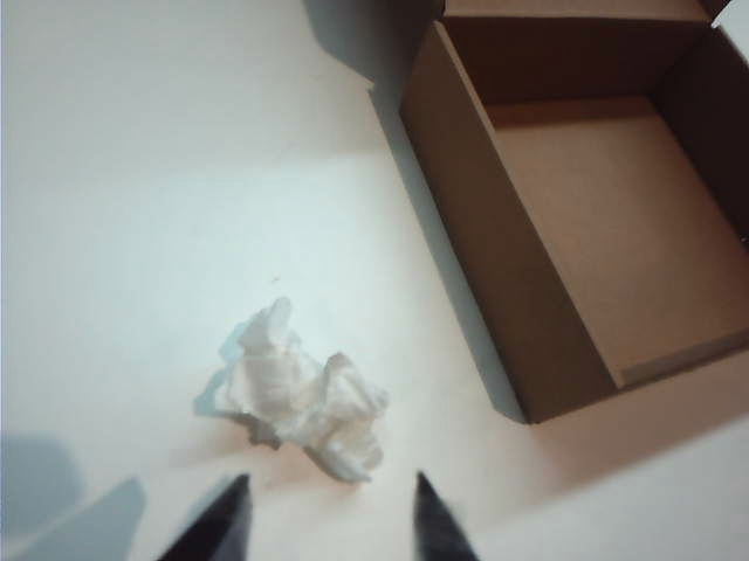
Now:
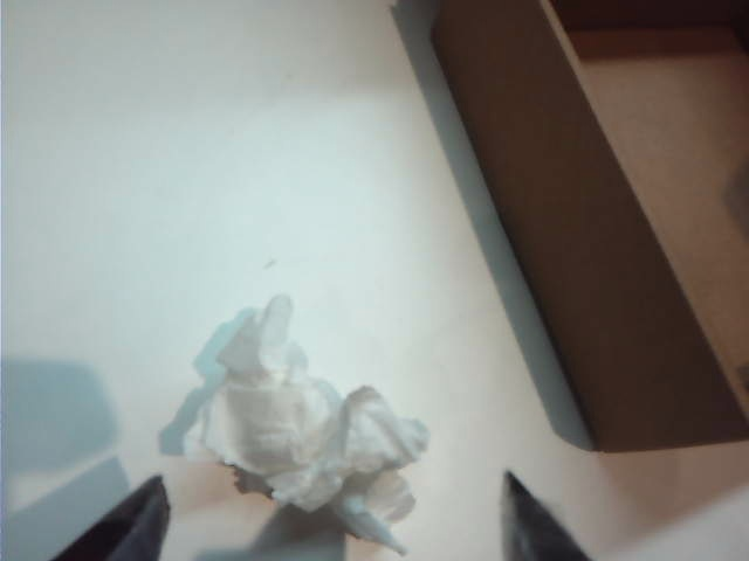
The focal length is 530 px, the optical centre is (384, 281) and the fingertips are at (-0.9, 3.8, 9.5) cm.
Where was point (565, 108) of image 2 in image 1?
[487, 164]
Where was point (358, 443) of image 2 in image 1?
[336, 395]
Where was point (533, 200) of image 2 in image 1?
[473, 231]
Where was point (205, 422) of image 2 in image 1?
[229, 382]
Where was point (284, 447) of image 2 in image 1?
[284, 397]
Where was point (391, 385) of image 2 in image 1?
[366, 366]
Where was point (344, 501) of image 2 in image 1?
[328, 445]
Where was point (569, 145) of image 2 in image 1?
[492, 191]
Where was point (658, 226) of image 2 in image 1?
[554, 252]
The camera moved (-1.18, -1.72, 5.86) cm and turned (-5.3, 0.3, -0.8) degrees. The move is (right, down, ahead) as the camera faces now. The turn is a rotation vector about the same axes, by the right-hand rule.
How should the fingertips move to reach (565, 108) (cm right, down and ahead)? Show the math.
Same point in image 1: (487, 164)
Lens distortion: small
Without the rotation = (487, 164) rotated by (5.3, -0.3, 0.8) degrees = (489, 113)
Shift in x = 489 - 565 = -76 px
Pixels from centre = 489 - 384 = 105 px
Depth = (focal length * move right - pixels from centre * move ahead) / shift = (530 * (-1.18) - 105 * 5.86) / (-76) = (-625.4 - 615.3) / (-76) = -1240.7 / (-76) = 16.3 cm
Right of the camera = (x - centre x) * depth / focal length = (565 - 384) * 16.3 / 530 = 5.6 cm
Down from the camera = (y - centre y) * depth / focal length = (108 - 281) * 16.3 / 530 = -5.3 cm
Offset = (right, down, depth) - fingertips = (5.6, -5.3, 16.3) - (-0.9, 3.8, 9.5) = (6.5, -9.1, 6.8) cm
Between the fingers? no
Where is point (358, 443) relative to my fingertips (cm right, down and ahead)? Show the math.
Same point in image 1: (336, 395)
Lens distortion: small
Without the rotation = (336, 395) rotated by (5.3, -0.3, 0.8) degrees = (333, 344)
Shift in y = 344 - 443 = -99 px
Pixels from centre = 344 - 281 = 63 px
Depth = (focal length * move down - pixels from centre * move ahead) / shift = (530 * (-1.72) - 63 * 5.86) / (-99) = (-911.6 - 369.18) / (-99) = -1280.78 / (-99) = 12.9 cm
Right of the camera = (x - centre x) * depth / focal length = (358 - 384) * 12.9 / 530 = -0.6 cm
Down from the camera = (y - centre y) * depth / focal length = (443 - 281) * 12.9 / 530 = 3.9 cm
Offset = (right, down, depth) - fingertips = (-0.6, 3.9, 12.9) - (-0.9, 3.8, 9.5) = (0.3, 0.1, 3.4) cm
Between the fingers? no
